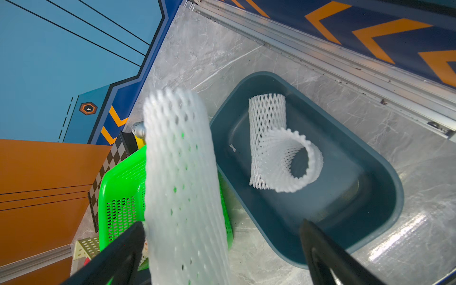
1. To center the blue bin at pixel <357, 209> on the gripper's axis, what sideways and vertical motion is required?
Right by 17.8 cm, down by 8.6 cm
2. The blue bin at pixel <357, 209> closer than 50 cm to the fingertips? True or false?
True
